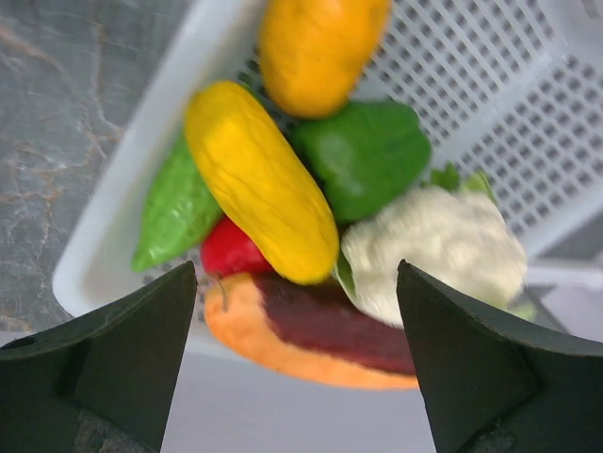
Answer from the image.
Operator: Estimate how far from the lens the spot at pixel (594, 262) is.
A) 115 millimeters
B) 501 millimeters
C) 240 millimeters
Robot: B) 501 millimeters
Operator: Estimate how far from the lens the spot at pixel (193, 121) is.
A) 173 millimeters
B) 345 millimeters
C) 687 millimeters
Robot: A) 173 millimeters
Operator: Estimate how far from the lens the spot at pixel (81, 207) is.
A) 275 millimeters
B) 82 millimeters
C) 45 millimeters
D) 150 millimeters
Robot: A) 275 millimeters
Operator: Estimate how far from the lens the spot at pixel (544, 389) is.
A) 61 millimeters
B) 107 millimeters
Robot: A) 61 millimeters
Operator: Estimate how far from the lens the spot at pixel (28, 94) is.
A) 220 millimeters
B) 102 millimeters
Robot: A) 220 millimeters
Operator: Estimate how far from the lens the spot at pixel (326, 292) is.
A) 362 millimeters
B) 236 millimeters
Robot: B) 236 millimeters
